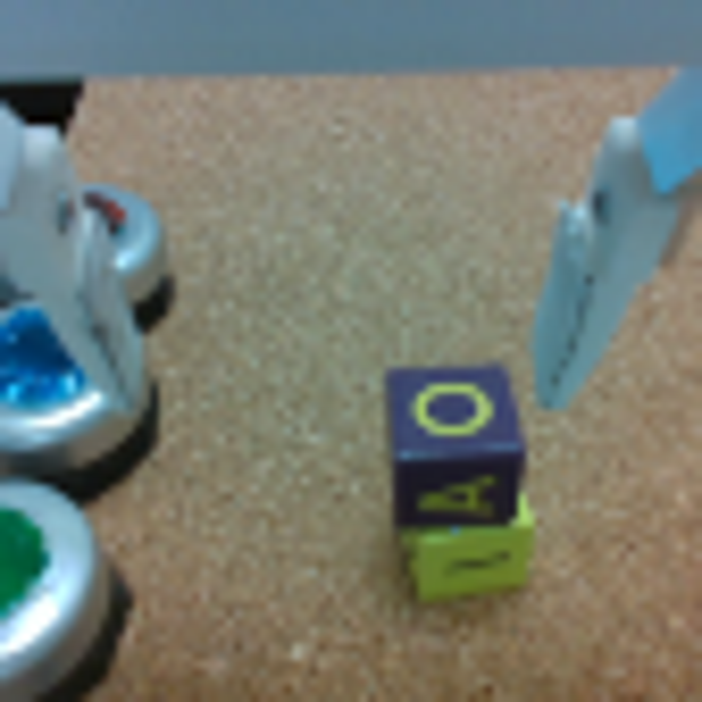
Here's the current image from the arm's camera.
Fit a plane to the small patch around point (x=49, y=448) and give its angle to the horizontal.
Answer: ~74°.
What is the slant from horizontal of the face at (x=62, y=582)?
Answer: ~20°.
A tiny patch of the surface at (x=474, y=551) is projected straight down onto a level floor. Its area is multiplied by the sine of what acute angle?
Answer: ~4°.
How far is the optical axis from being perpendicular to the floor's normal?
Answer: ~45°.
